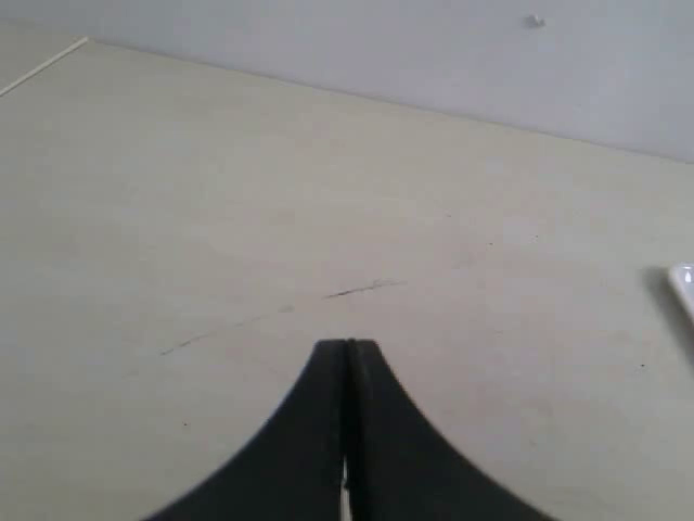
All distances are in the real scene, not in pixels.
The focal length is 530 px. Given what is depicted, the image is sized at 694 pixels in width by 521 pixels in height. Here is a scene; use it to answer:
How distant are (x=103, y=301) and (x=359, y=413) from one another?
0.965ft

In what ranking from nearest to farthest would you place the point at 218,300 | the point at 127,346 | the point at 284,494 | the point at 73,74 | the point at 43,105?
the point at 284,494 → the point at 127,346 → the point at 218,300 → the point at 43,105 → the point at 73,74

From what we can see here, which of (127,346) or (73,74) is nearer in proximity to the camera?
(127,346)

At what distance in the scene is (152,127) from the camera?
51.8cm

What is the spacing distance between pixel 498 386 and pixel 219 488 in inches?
11.84

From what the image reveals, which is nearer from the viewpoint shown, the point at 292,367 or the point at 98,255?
the point at 292,367

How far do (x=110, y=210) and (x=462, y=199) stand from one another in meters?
0.307

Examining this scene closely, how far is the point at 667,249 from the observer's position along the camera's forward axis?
1.632 ft

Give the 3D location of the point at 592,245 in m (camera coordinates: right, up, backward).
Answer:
(0.222, -0.009, -0.482)

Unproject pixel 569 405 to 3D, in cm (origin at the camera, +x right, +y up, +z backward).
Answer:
(13.9, -10.5, -33.4)

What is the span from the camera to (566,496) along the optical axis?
11.23 inches

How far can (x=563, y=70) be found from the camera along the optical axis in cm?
61.8

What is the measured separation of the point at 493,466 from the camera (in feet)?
0.958

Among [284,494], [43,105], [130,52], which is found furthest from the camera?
[130,52]

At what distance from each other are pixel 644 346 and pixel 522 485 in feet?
0.546

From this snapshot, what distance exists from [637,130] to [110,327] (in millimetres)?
624

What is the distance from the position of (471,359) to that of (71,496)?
23.5cm

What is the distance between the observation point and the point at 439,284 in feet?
1.325

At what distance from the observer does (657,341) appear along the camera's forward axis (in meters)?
0.395

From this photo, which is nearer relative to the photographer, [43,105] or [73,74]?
[43,105]

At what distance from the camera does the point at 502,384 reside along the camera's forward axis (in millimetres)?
337

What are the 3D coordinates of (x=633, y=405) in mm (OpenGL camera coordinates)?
(183, -107, -342)

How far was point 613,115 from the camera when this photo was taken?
0.646 metres
